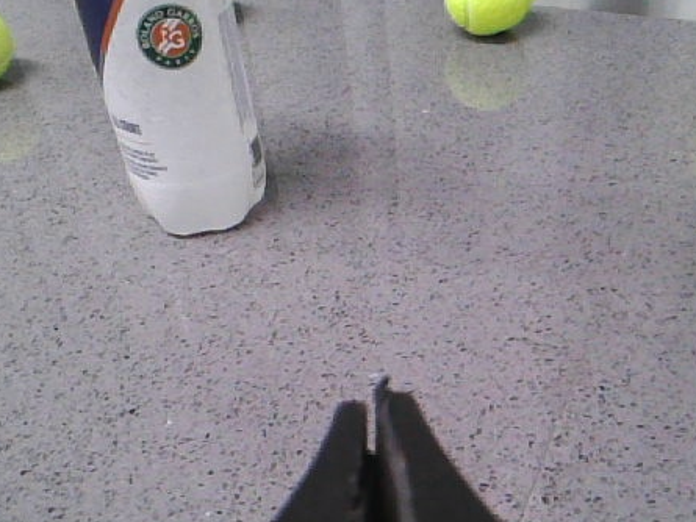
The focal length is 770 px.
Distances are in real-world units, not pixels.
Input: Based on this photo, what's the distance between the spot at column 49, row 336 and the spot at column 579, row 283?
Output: About 10.0 inches apart.
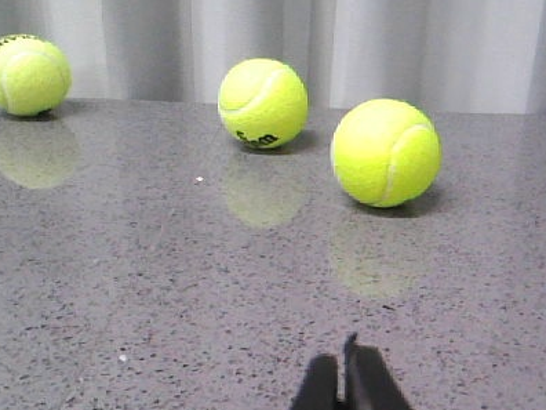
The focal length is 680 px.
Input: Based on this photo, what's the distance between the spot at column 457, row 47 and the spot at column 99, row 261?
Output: About 16.5 inches apart.
